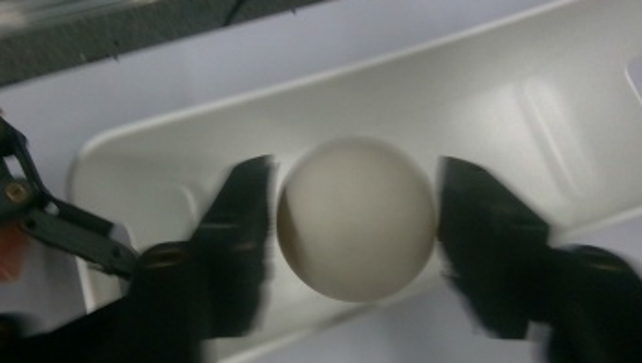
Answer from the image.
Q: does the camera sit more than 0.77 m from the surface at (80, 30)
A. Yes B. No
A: A. Yes
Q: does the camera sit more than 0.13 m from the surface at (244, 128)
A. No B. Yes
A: B. Yes
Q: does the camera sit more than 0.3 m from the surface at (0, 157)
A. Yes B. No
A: B. No
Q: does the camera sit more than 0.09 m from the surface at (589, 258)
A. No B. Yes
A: A. No
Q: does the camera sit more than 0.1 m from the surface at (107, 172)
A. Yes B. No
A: A. Yes
